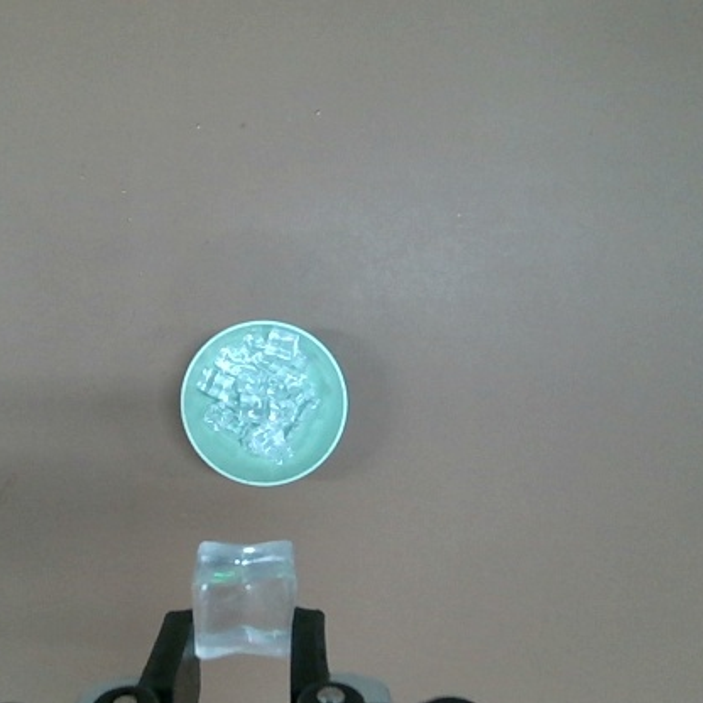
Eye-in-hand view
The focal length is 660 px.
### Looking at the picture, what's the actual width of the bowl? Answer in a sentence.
The width of the bowl is 136 millimetres.

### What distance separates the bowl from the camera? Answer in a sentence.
The bowl sits 553 millimetres from the camera.

